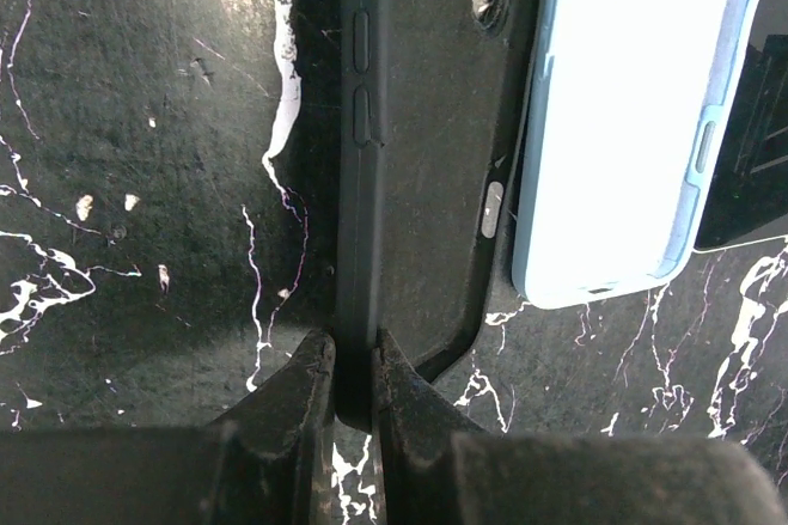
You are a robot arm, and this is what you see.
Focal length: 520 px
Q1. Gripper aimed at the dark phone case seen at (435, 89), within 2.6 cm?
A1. no

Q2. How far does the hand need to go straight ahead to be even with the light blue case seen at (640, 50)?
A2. 3.2 in

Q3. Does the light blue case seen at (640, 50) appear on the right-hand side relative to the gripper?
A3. yes

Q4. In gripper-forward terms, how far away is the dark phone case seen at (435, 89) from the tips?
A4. 2.1 in

